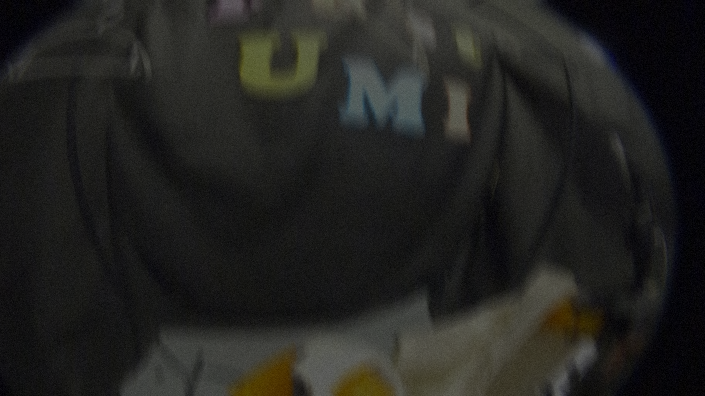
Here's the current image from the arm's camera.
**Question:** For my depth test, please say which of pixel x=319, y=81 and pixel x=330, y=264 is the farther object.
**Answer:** pixel x=330, y=264

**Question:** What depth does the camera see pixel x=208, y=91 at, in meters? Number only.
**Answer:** 0.663

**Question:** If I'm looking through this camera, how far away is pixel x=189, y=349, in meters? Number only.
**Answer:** 0.779

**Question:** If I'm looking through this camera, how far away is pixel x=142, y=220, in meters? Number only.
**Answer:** 0.675

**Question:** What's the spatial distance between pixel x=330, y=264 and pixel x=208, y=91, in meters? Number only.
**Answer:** 0.923

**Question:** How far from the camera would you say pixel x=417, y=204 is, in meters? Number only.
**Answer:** 1.098

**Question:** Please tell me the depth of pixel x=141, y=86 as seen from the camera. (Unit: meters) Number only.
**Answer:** 0.547

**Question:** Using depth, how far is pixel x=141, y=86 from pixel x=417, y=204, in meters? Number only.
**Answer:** 1.259

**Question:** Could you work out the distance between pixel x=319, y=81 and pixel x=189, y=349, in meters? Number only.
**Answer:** 1.475

